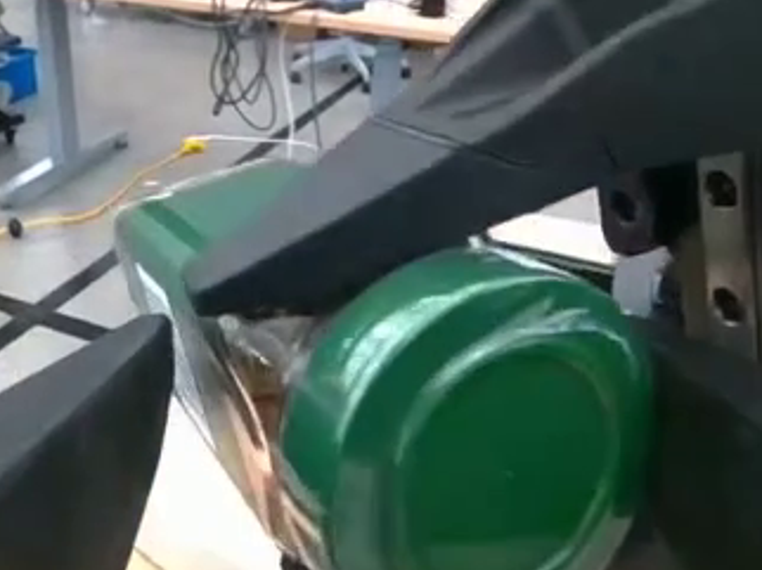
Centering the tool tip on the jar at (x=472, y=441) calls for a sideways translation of 5 millimeters to the right.
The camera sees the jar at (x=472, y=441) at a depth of 77 millimeters.
